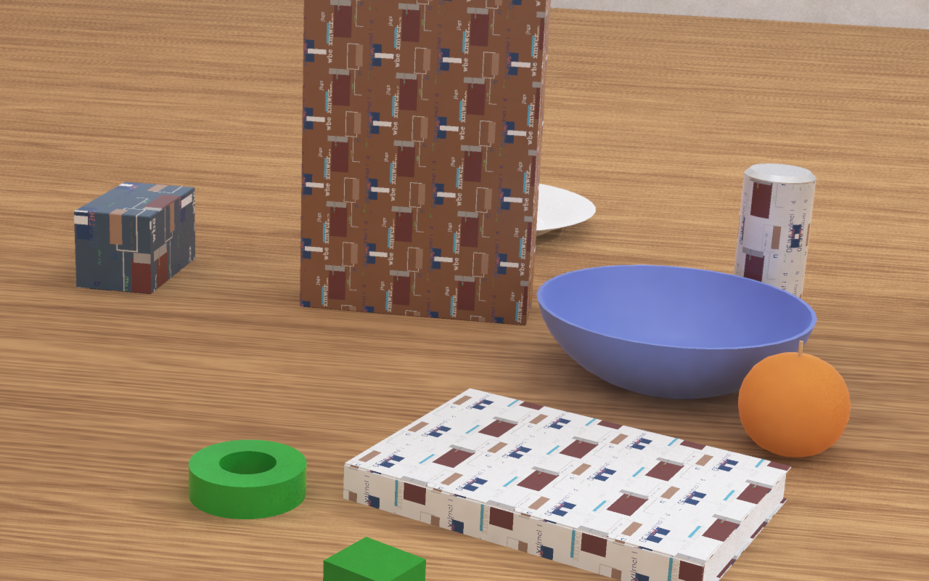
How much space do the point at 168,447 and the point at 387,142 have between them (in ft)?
1.08

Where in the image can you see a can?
(775, 225)

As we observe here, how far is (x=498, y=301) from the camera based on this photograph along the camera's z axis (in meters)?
1.12

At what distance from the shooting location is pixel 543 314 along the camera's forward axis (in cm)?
99.4

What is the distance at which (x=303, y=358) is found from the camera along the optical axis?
3.386ft

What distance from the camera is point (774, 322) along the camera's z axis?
1051 mm

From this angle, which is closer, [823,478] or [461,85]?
[823,478]

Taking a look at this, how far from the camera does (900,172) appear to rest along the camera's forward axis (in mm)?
1771

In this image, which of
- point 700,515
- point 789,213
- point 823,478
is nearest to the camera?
point 700,515

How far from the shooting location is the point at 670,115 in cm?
208.7

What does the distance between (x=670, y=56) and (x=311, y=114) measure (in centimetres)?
172.8

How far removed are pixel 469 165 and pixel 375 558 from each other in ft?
1.59

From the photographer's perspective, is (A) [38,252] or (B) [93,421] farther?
(A) [38,252]

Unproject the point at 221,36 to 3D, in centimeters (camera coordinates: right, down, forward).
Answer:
(-45.2, -47.3, 269.3)

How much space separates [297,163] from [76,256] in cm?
52.6

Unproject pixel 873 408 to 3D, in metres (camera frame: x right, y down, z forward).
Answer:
(0.280, 0.081, 0.989)

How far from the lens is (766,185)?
1.06m

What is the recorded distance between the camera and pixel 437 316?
113.3 cm
